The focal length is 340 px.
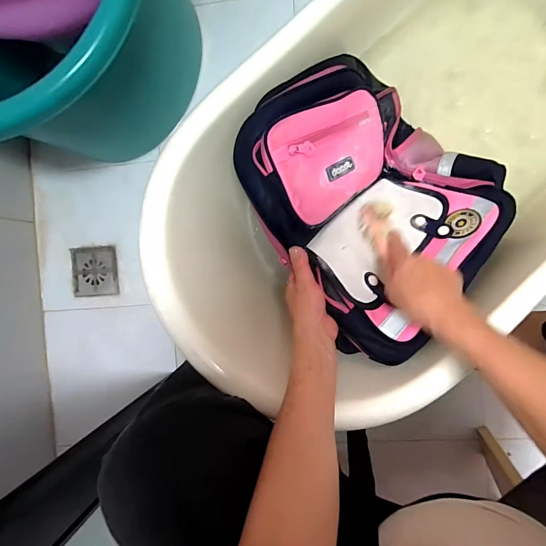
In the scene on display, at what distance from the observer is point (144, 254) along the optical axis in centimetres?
40.5

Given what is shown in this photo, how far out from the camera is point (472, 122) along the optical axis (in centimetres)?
59.2

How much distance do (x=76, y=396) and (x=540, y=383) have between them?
2.764ft

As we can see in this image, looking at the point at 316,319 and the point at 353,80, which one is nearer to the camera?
the point at 316,319

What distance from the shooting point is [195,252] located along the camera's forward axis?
0.452 metres

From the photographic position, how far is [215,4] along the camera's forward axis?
0.690 meters

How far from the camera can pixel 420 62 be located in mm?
593

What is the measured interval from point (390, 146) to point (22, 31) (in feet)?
1.773

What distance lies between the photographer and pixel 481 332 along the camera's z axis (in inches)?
12.11

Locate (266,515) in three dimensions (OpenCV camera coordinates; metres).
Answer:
(-0.005, 0.199, 0.283)

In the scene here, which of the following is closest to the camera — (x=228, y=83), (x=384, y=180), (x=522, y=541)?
(x=522, y=541)

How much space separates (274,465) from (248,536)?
55mm

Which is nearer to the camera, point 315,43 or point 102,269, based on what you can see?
point 315,43

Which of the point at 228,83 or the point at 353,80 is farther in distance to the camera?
the point at 353,80

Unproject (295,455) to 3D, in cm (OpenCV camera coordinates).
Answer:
(2.1, 16.8, 31.6)

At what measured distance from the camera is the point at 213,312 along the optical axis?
44.2 cm

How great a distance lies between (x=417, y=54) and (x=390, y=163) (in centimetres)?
20.6

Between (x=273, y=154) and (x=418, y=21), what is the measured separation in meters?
0.399

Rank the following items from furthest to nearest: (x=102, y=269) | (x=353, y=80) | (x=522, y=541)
(x=102, y=269) → (x=353, y=80) → (x=522, y=541)

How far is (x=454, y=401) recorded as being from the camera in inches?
31.13

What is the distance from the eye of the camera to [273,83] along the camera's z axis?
1.500 feet

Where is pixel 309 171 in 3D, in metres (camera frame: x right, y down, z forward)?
(0.048, -0.132, 0.448)

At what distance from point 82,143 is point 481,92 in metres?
0.735
